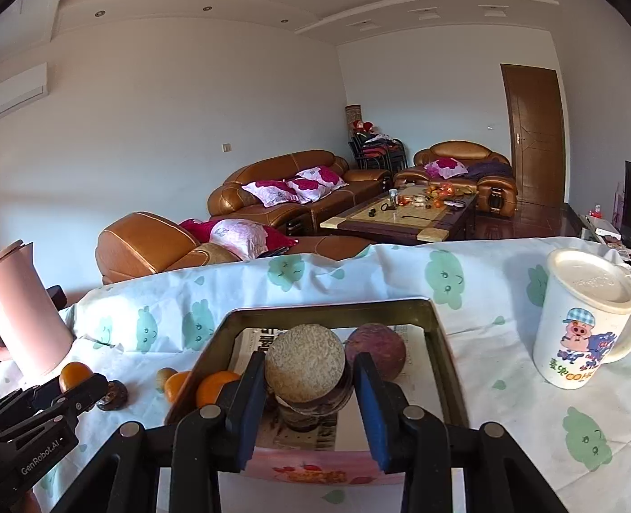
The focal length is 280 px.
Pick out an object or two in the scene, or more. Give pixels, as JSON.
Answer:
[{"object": "pink tin", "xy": [436, 333]}]

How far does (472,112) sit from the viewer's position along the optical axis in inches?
125.09

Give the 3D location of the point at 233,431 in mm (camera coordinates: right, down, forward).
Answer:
(-24, 49, 64)

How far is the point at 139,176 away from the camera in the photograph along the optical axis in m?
2.011

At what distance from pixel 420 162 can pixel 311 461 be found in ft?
13.337

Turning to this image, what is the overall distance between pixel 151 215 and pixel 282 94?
2.723 m

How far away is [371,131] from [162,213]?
328.5cm

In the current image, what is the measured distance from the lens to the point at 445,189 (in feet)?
6.223

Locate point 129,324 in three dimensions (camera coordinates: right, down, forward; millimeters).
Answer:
(-265, 89, 319)

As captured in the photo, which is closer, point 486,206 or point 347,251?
point 347,251

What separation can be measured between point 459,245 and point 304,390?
264mm

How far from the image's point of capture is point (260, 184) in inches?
98.08

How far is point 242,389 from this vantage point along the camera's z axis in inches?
3.28

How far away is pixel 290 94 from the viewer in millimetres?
3259

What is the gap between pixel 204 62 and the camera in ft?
7.408

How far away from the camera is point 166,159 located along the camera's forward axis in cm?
219.3

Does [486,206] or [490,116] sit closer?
[486,206]

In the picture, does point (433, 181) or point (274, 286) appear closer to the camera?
point (274, 286)
